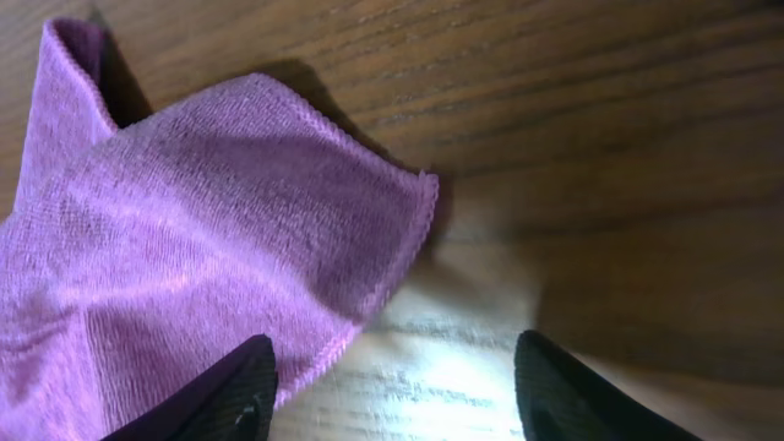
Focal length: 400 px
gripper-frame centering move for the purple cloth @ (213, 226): left by 1.9in, then up by 0.9in
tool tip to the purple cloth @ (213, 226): 2.4in
